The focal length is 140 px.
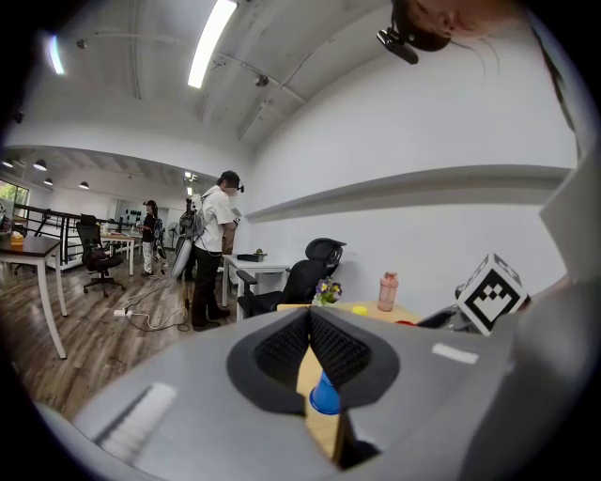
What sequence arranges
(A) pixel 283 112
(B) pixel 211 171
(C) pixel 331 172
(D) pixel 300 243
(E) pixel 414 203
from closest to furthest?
(E) pixel 414 203 < (C) pixel 331 172 < (D) pixel 300 243 < (A) pixel 283 112 < (B) pixel 211 171

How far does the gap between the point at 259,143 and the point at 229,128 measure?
0.759 metres

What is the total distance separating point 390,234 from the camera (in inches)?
33.70

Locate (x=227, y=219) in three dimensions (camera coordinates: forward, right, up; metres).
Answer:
(1.228, -0.703, 0.189)

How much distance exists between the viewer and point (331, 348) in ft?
0.262

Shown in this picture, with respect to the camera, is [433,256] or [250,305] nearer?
[433,256]

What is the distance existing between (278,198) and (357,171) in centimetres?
106.9

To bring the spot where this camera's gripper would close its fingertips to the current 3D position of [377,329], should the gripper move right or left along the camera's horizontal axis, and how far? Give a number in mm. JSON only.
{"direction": "right", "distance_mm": 35}

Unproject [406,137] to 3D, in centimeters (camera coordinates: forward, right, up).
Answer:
(65.6, 65.8, 64.8)

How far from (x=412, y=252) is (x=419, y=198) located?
342 millimetres

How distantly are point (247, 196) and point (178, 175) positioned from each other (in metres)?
3.255

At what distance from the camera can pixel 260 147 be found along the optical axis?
2.616m

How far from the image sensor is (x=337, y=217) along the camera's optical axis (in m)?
1.209

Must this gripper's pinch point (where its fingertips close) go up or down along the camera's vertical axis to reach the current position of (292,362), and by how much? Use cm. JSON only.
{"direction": "down", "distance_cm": 3.7}

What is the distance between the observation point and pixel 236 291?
2438 mm

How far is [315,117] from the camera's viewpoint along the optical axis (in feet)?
4.505

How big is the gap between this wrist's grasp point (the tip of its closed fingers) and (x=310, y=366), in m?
0.279

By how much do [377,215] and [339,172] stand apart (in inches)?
18.02

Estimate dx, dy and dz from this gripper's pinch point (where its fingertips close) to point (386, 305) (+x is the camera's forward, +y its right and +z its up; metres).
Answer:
(0.439, 0.372, -0.248)

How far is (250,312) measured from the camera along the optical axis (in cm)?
98.5

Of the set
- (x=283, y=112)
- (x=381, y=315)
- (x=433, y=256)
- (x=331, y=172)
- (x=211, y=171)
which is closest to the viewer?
(x=381, y=315)

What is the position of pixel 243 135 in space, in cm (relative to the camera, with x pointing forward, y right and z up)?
(243.3, -123.0, 217.5)

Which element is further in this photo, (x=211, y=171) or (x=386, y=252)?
(x=211, y=171)

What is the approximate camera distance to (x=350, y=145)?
0.982m

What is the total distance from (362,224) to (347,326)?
1.052m

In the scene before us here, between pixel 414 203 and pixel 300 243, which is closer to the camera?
pixel 414 203

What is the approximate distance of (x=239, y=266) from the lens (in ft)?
4.226
